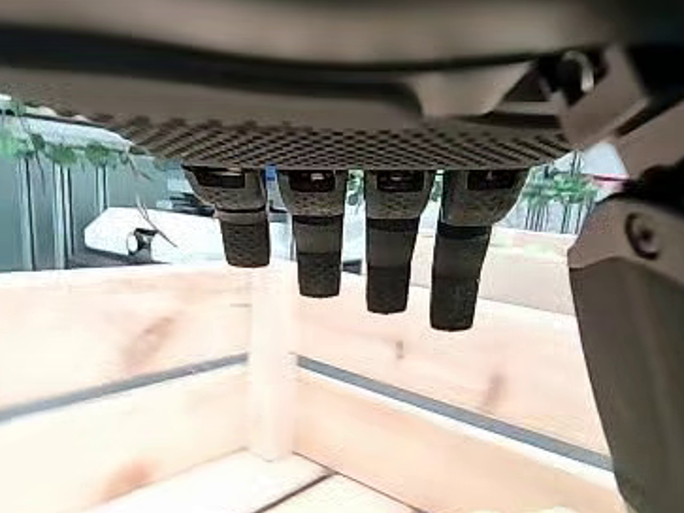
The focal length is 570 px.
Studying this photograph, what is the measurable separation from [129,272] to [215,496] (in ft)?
0.480

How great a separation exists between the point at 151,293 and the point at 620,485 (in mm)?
307

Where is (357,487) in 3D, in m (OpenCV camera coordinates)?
(0.010, 0.153, 0.361)

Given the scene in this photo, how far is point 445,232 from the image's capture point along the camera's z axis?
155 mm

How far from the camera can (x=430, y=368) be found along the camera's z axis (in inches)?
13.39

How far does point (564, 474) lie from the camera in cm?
28.5

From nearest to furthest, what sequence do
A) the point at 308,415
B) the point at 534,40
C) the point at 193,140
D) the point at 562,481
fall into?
the point at 534,40 → the point at 193,140 → the point at 562,481 → the point at 308,415

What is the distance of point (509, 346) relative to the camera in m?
0.312

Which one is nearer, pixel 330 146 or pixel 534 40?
pixel 534 40

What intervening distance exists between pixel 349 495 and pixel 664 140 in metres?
0.340

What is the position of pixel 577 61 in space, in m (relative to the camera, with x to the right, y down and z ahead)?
(0.021, -0.017, 0.054)

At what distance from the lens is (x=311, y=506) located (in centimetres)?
33.5

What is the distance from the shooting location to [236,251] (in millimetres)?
172

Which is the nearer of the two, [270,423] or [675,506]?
[675,506]

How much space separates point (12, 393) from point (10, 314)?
0.041 meters

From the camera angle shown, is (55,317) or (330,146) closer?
(330,146)

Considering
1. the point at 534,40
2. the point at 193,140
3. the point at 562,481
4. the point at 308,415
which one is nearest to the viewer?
the point at 534,40

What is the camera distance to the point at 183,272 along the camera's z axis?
1.170ft

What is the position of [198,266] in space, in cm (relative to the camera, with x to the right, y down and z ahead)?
(-9.1, 0.7, 36.6)

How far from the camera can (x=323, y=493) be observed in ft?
1.156

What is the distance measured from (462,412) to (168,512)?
18.5 centimetres

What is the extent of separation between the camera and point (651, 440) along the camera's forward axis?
0.219 ft

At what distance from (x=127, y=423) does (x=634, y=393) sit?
32.4 centimetres
